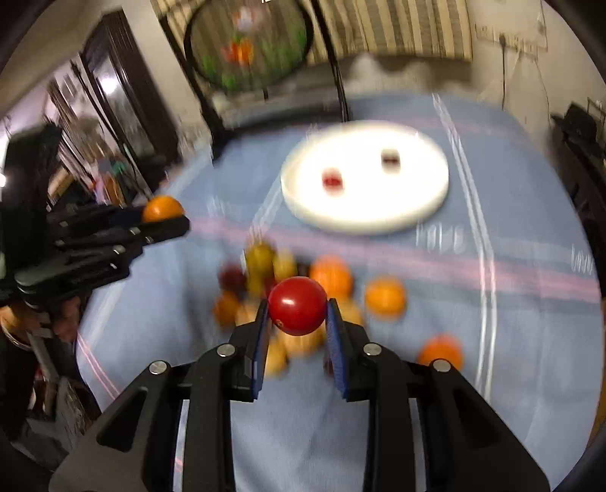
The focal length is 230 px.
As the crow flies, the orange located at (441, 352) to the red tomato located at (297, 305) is 143 millimetres.
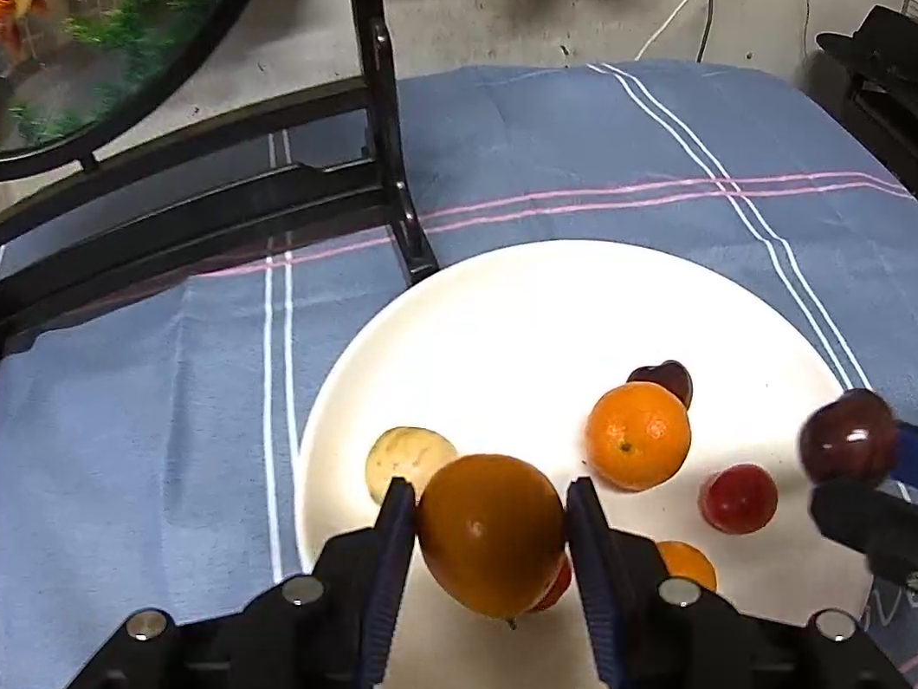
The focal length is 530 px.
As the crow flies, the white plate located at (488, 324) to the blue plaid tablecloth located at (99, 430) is 232 millimetres.
